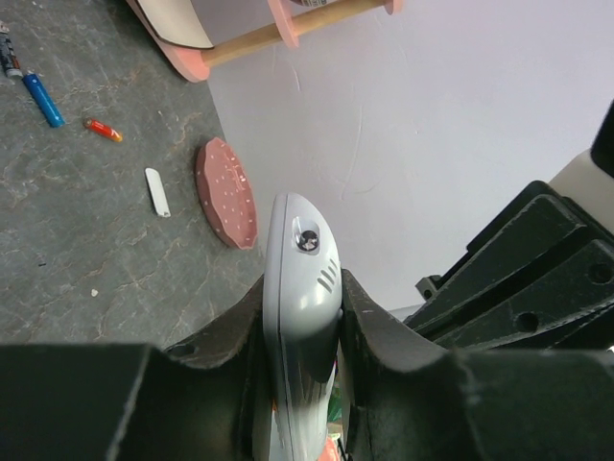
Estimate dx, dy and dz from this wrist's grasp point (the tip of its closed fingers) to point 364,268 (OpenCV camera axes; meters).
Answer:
(0.116, 0.063, 0.687)

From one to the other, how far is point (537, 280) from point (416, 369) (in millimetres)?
139

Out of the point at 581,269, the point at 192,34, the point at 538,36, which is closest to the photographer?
the point at 581,269

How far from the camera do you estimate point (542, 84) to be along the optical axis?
69.6 cm

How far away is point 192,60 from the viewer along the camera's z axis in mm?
598

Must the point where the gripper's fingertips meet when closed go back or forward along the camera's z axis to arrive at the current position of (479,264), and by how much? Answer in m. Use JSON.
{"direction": "forward", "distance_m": 0.019}

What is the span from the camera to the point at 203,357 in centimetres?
6.9

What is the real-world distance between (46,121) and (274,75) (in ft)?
1.62

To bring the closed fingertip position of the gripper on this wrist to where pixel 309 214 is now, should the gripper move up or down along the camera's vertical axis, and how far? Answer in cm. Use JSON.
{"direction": "up", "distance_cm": 2.5}

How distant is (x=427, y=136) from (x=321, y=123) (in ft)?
0.69

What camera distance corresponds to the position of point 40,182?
0.974 ft

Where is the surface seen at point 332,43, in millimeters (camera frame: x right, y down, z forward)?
(37, -357, 713)

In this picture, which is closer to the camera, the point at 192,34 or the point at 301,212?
the point at 301,212

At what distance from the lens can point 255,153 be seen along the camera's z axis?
0.78 metres

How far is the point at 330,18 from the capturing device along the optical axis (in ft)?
2.00

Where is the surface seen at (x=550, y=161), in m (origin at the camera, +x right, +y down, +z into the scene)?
(0.467, -0.137, 0.733)

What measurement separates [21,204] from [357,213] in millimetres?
611

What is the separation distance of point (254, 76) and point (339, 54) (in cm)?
17.0

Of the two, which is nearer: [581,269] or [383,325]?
[383,325]

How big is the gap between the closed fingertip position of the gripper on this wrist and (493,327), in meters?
0.08

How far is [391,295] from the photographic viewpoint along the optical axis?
2.785ft

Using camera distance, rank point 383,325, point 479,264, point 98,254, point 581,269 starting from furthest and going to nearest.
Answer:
point 98,254 → point 479,264 → point 581,269 → point 383,325

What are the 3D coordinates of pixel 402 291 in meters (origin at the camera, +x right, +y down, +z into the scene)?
(0.201, 0.135, 0.843)

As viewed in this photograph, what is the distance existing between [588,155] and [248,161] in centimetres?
68.0

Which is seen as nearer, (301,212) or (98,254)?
(301,212)

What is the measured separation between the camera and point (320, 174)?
30.89 inches

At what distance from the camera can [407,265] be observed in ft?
2.71
